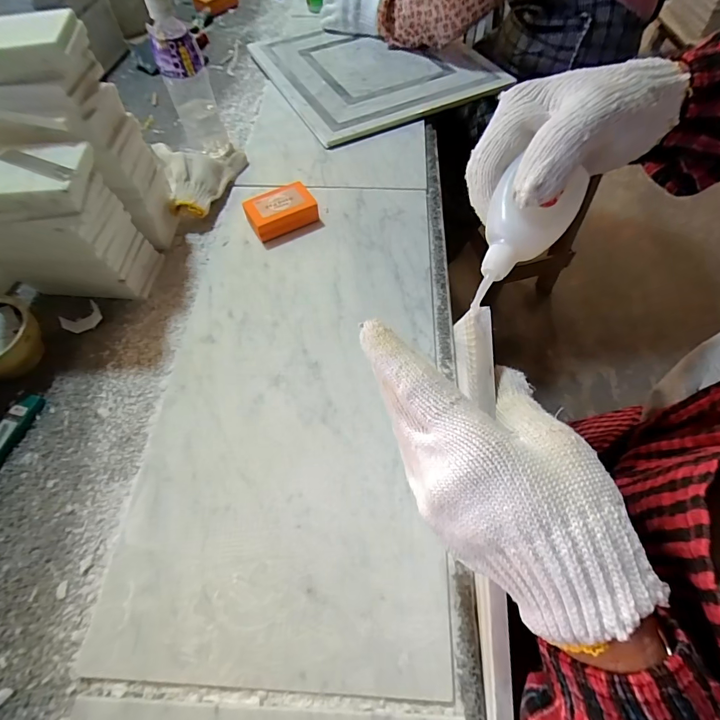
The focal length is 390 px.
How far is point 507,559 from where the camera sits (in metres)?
0.16

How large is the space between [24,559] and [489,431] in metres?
0.44

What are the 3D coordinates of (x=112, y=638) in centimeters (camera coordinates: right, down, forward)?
(-20.5, 23.1, 32.0)

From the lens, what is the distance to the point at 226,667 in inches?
12.18

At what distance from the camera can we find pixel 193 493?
1.235 feet

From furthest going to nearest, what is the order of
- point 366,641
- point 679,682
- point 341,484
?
point 341,484, point 366,641, point 679,682

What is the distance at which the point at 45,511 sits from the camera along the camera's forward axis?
382 mm

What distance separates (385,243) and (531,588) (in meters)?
0.46

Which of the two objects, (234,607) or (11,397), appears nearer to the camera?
(234,607)

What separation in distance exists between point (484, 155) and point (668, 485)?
19.3cm

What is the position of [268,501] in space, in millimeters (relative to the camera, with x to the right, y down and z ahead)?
(-89, 136, 374)

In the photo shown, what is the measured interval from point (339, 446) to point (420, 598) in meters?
0.15

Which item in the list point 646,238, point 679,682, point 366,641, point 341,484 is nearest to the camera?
point 679,682

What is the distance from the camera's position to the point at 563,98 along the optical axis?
0.673 feet

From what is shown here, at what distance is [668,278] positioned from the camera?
1.50 metres

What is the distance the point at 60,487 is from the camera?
39.3 cm

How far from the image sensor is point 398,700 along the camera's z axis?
30.3 centimetres

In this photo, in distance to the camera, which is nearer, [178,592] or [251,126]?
[178,592]

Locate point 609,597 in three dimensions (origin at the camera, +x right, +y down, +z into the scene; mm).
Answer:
(93, 89, 145)

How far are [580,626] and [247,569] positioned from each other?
0.28 meters

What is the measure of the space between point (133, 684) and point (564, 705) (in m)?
0.32

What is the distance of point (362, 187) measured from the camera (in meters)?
0.60

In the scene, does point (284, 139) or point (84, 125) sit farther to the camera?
point (284, 139)
